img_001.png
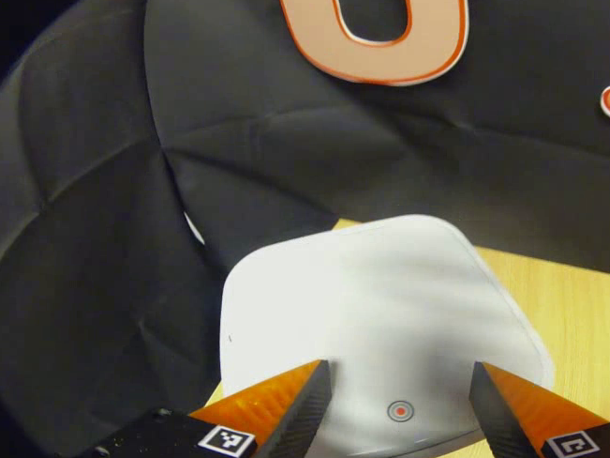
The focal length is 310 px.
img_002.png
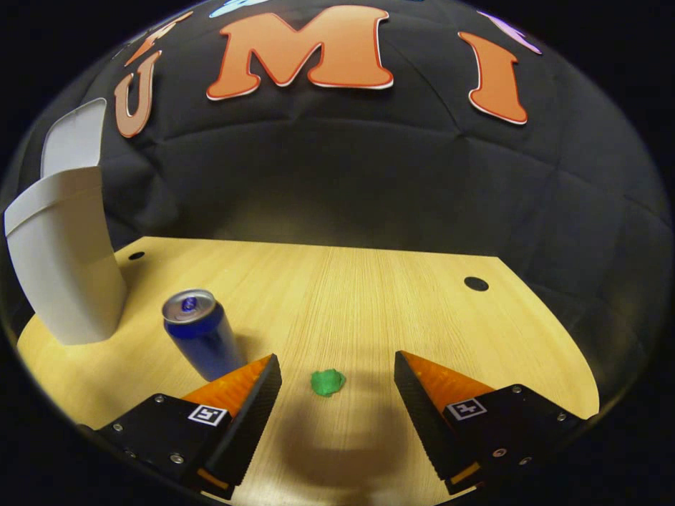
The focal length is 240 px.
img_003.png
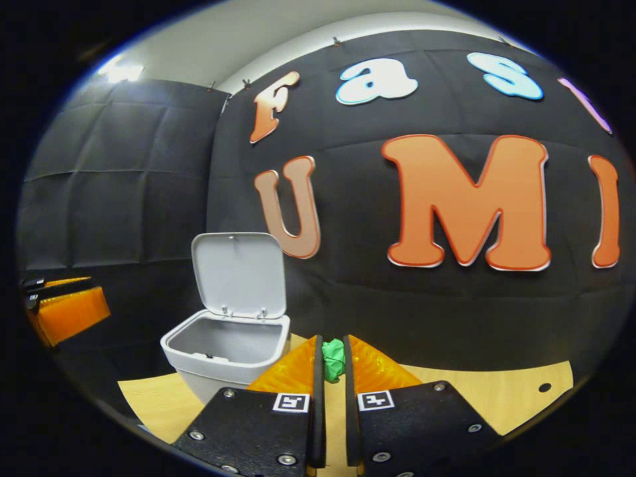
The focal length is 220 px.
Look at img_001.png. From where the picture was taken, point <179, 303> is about 74.1 cm away.
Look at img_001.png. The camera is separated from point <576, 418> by 5.2 cm.
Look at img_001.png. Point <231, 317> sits 21.1 cm from the camera.
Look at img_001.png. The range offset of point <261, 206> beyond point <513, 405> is 64.3 cm.
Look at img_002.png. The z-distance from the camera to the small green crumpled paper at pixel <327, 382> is 18.4 cm.
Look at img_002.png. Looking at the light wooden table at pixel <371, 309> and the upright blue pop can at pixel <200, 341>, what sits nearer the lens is the upright blue pop can.
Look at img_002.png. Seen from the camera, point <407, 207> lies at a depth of 42.2 cm.
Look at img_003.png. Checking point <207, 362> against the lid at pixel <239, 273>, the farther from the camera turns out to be the lid at pixel <239, 273>.
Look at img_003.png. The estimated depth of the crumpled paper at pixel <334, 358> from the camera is 11.5 cm.
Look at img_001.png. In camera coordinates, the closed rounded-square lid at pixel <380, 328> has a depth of 18.3 cm.
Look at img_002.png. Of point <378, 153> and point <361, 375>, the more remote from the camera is point <378, 153>.
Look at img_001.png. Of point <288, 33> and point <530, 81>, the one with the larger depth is point <288, 33>.
